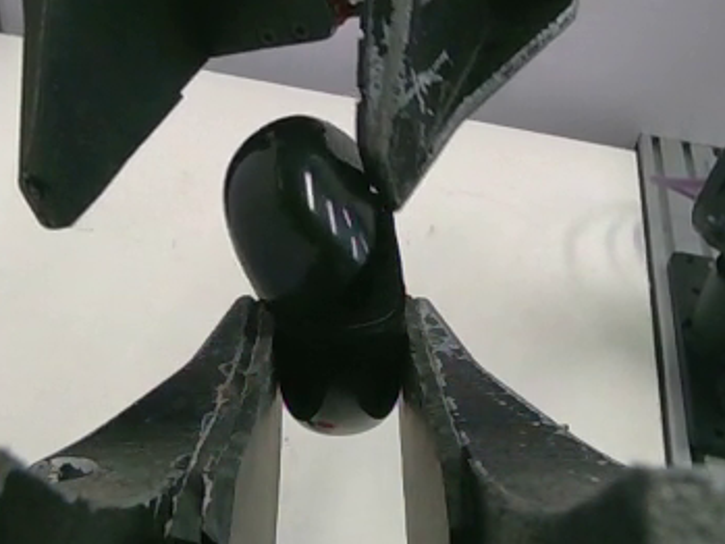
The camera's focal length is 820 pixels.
Input: Are the camera and point x=426, y=513 separated by more than 7 cm?
Output: Yes.
Input: How far is point x=86, y=235 from me, looking through this camera? Measure in cm.
Output: 59.5 cm.
Input: What distance is there between point x=526, y=339 and point x=306, y=327? Measure in cm.
Output: 44.5 cm.
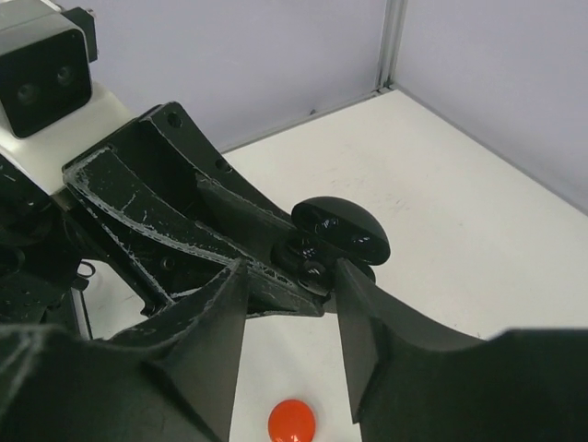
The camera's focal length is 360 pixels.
Input: Are the camera and point x=241, y=419 separated by more than 60 cm?
Output: No.
Input: How far is point x=76, y=322 from me, looking through this camera? Measure in cm.
Output: 44.7 cm.
Input: What distance is there between point x=530, y=34 and point x=270, y=100? Measure in cm.
Output: 46.1 cm.
